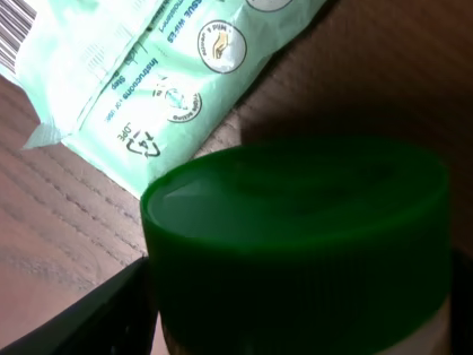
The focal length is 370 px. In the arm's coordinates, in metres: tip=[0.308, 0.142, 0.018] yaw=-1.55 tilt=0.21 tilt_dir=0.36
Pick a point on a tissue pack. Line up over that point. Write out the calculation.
Tissue pack: at (148, 51)
Going straight down, the gripper lands at: (296, 232)
Offset right in the image ≈ -0.037 m
Offset up in the image ≈ 0.059 m
Image right, in the arm's axes = (cos(yaw), sin(yaw)) = (cos(-1.55), sin(-1.55)) = (0.021, -1.000)
Image up, in the arm's axes = (-sin(yaw), cos(yaw)) = (1.000, 0.021)
Move = offset right × image right + offset up × image up = -0.037 × (0.021, -1.000) + 0.059 × (1.000, 0.021) = (0.058, 0.038) m
Goal = tip + move = (0.308, 0.142) + (0.058, 0.038) = (0.366, 0.180) m
Distance to move = √(0.058² + 0.038²) = 0.069 m
Lined up before the move (within 0.02 m)? 0.069 ≥ 0.02, so no
